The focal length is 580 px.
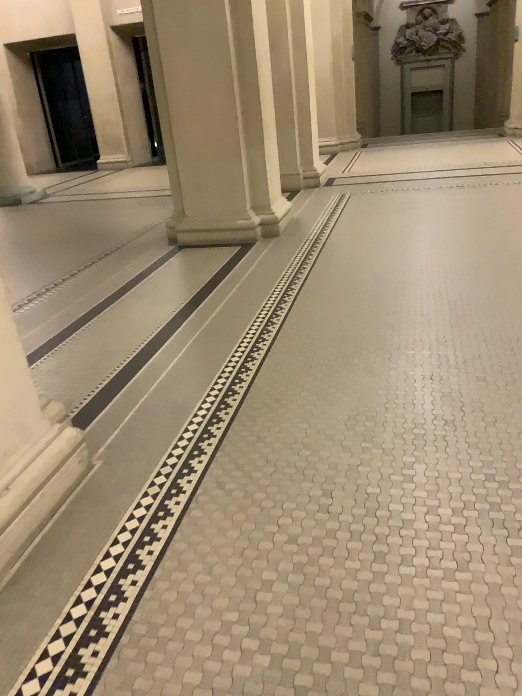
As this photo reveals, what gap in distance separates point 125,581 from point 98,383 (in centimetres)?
141

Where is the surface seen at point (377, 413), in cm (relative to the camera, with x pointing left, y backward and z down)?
(-51, -250, 32)

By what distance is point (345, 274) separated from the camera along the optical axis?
425 cm

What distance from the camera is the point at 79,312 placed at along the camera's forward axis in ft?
13.5

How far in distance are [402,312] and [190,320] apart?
1.34 meters

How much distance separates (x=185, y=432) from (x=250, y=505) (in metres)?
0.60

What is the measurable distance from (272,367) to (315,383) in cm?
30

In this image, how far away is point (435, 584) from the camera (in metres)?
1.65

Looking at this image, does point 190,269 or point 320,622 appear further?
point 190,269

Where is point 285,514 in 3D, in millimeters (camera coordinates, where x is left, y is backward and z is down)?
(-88, -1981, 594)

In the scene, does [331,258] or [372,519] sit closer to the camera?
[372,519]

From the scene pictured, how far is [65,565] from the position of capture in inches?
73.2

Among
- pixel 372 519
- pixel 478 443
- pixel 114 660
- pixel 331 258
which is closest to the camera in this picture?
pixel 114 660

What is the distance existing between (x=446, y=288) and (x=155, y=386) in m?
2.03

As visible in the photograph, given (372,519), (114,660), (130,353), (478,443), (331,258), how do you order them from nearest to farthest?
(114,660) → (372,519) → (478,443) → (130,353) → (331,258)

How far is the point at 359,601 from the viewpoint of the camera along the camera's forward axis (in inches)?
63.9

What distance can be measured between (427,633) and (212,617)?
1.90 ft

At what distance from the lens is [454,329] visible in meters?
3.20

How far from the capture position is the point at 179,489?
2.16 metres

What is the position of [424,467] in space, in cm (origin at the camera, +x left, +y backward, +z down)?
(-61, -213, 47)

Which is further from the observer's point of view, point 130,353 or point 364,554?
point 130,353

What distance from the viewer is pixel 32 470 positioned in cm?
204

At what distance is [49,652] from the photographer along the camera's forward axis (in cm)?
157
